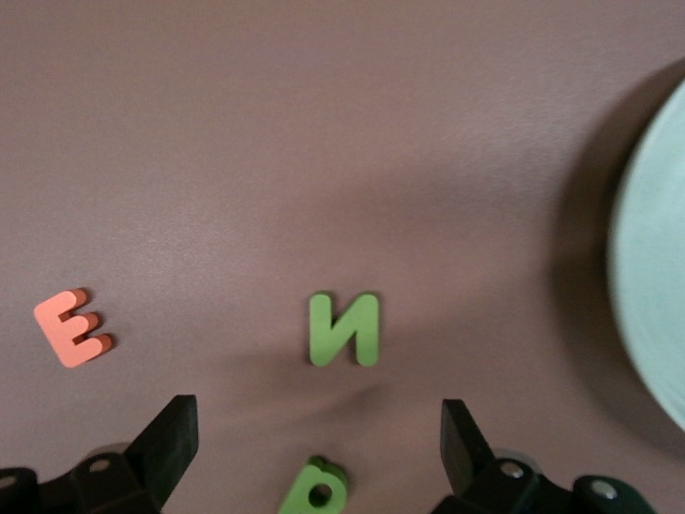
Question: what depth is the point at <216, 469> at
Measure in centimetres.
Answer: That's 19 cm.

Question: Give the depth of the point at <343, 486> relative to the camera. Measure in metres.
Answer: About 0.19 m.

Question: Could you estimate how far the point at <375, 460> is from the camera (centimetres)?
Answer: About 19 cm.

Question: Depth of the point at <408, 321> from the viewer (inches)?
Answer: 7 in, roughly.

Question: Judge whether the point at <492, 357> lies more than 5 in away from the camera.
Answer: yes

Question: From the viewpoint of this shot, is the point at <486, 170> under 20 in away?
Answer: yes

